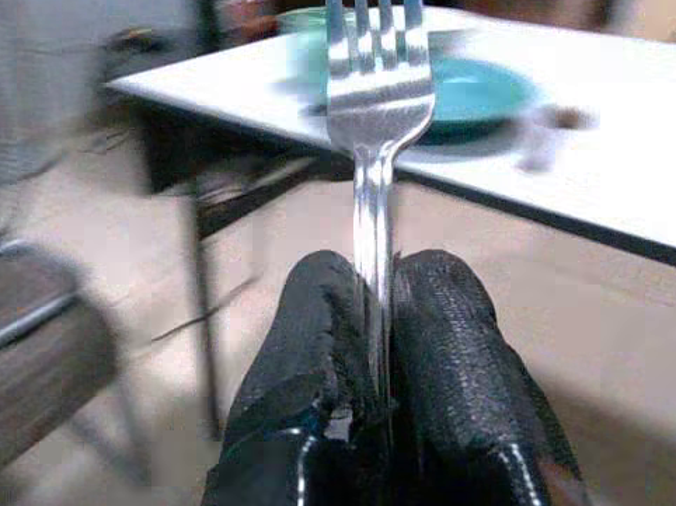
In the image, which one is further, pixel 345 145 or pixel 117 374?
pixel 117 374

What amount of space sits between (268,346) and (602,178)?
0.46 m

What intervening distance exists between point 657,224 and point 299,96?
1.218 feet

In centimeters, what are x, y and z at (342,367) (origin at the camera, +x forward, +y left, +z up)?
(6.5, 0.0, -1.3)

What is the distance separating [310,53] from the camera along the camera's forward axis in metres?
0.63

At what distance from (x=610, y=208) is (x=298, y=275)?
1.297 feet

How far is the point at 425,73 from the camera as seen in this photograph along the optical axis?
0.12 metres

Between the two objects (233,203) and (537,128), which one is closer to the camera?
(537,128)

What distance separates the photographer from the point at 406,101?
12.0 cm

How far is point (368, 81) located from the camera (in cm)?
12.2

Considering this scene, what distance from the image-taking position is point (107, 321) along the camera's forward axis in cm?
79.3

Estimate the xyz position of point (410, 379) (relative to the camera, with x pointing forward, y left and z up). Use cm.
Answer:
(6.9, -0.9, -1.5)

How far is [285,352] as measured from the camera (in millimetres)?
68

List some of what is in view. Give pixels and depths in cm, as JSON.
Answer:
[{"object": "fork", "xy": [373, 87], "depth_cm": 12.2}]

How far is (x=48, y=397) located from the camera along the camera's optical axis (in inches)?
28.33

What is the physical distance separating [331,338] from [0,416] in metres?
0.74

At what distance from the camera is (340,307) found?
0.252ft
